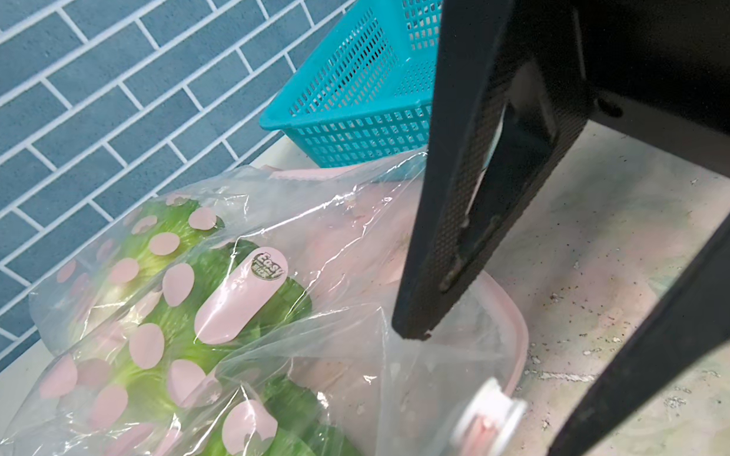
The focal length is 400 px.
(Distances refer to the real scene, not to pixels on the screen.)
Calculate the distance from the spot at (627, 250) to the spot at (344, 50). Use a full sentence.
The distance from the spot at (627, 250) to the spot at (344, 50) is 42.6 centimeters.

Compute the depth of the spot at (272, 326) in camera coordinates. Tell me briefly.
The spot at (272, 326) sits 24.9 centimeters from the camera.

How far is the spot at (37, 240) from where the picture was taken? Use a full sentence.
The camera sees the spot at (37, 240) at a depth of 53.2 centimeters.

How far does the spot at (109, 275) sit from the spot at (272, 326)? Use a full sentence.
A string stretched from the spot at (272, 326) to the spot at (109, 275) would measure 20.8 centimeters.

Give the depth of the spot at (627, 250) relative to the camera. Tell me briefly.
The scene depth at the spot at (627, 250) is 26.5 centimeters.

How much more distant than the spot at (228, 290) is the spot at (109, 275)? Use a full sentence.
The front-to-back separation from the spot at (228, 290) back to the spot at (109, 275) is 12.7 centimeters.

Need depth of the spot at (79, 89) from the camera. Use a full sentence.
The distance between the lens and the spot at (79, 89) is 52.1 centimeters.

Please tell me the depth of the spot at (344, 50) as seen from the camera. Use a full sentence.
The distance from the camera to the spot at (344, 50) comes out to 55.3 centimeters.

